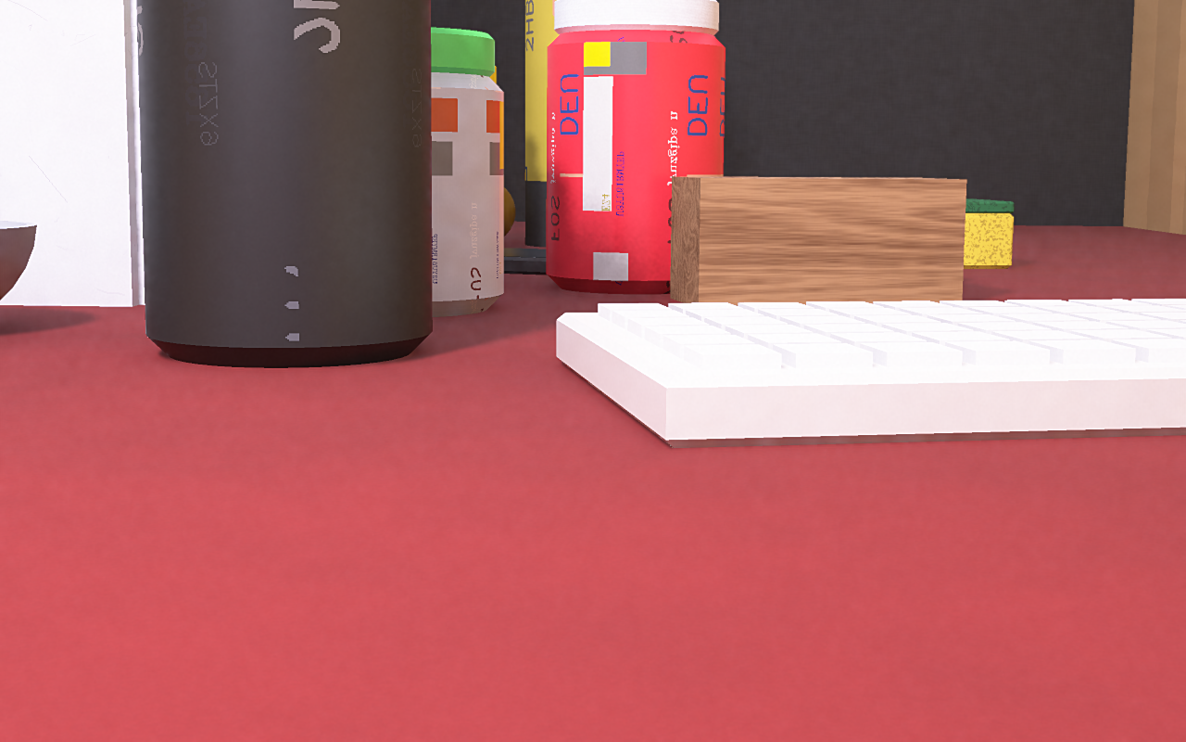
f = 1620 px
The distance between the camera and the jar at pixel [627, 135] comes out to 25 inches.
The surface at [767, 68] sits deeper in the scene than the surface at [666, 441], by 41 inches.
From the look of it, the block at pixel [816, 239] is 24 inches from the camera.
The image puts the surface at [1067, 387] at a depth of 13 inches.
